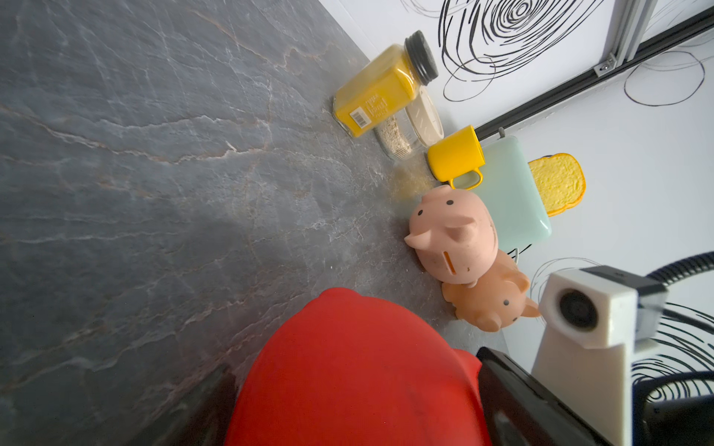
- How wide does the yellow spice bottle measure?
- 0.054 m
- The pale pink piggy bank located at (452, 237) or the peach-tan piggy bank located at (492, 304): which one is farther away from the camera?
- the peach-tan piggy bank
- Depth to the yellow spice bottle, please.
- 0.241 m
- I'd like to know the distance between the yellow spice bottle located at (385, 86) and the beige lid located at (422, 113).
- 0.091 m
